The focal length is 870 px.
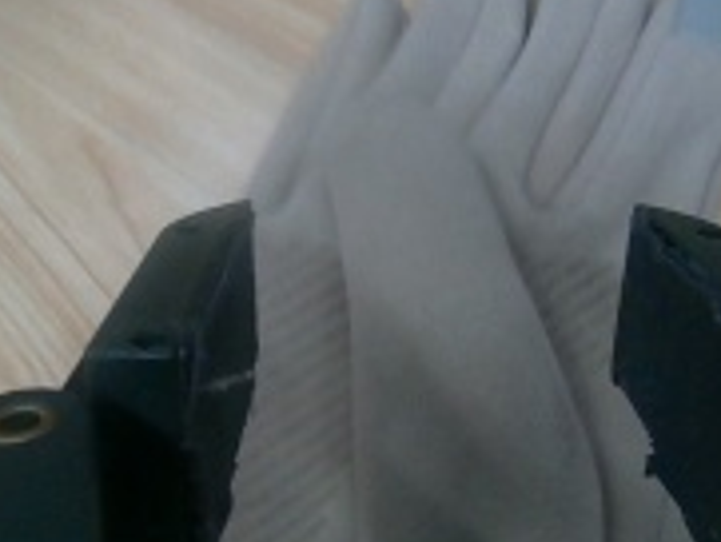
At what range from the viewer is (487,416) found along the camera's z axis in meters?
0.117

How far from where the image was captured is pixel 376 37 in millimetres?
178

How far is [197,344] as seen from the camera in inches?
2.94

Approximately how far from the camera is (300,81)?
0.581 feet

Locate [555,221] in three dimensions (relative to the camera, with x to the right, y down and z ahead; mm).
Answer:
(34, -9, 151)

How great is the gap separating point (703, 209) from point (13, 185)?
0.130 m

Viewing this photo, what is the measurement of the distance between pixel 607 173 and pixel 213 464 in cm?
10.6

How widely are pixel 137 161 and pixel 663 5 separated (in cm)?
11.3

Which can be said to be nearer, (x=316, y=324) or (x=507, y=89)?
(x=316, y=324)

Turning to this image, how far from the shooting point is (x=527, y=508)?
0.356 ft

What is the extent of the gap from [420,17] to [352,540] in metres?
0.111

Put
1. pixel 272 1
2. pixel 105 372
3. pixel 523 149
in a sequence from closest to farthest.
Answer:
pixel 105 372 → pixel 523 149 → pixel 272 1

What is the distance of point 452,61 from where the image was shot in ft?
0.575

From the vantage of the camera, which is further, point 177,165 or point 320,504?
point 177,165

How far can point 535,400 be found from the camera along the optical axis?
0.119 meters

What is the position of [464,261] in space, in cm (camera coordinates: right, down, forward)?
(1.6, -0.2, 13.8)

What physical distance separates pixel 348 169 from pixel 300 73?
3.0 cm

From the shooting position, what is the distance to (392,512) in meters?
0.112

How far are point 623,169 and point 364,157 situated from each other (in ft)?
0.157

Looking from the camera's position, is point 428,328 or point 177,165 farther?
point 177,165

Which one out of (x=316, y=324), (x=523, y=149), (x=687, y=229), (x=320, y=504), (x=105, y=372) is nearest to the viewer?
(x=105, y=372)

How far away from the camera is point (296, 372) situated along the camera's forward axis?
0.133 m

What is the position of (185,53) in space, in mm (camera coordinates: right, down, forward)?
(-37, -46, 181)
